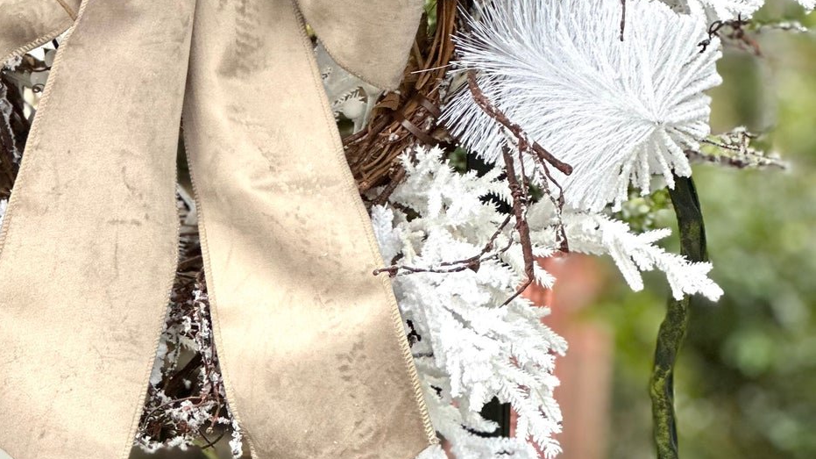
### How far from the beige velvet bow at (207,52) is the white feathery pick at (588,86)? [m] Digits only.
0.183

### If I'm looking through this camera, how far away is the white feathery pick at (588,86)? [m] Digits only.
1.067

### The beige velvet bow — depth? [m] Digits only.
1.083

